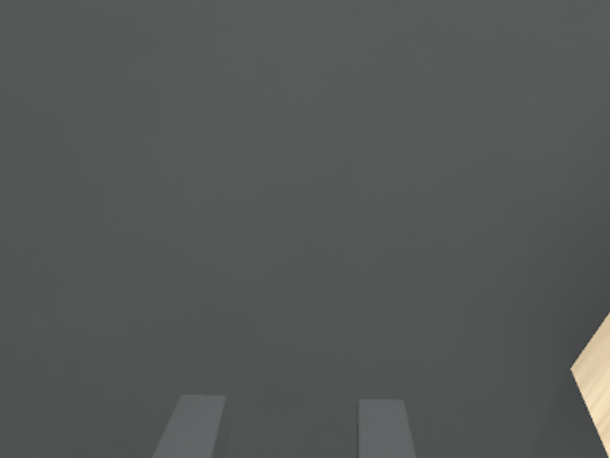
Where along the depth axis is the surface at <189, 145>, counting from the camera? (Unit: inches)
Estimated at 6.5 inches.

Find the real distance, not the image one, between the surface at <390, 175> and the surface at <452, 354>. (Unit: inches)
That's roughly 2.2 inches.

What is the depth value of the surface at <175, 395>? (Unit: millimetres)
Roughly 202 millimetres from the viewpoint.

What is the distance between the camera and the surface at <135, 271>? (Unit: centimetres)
Depth: 18.3 centimetres.

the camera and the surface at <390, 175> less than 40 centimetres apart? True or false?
True

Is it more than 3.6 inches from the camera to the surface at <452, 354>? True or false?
True

